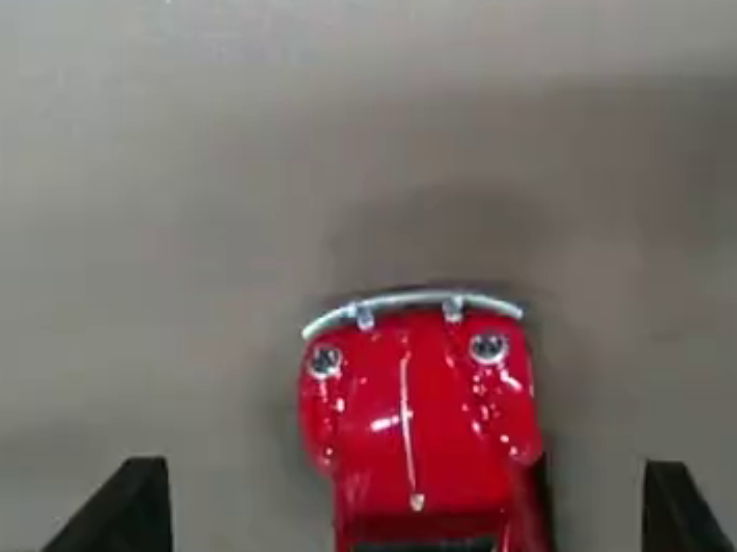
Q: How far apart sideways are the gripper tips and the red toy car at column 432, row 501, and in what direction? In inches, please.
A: Right by 0.2 inches
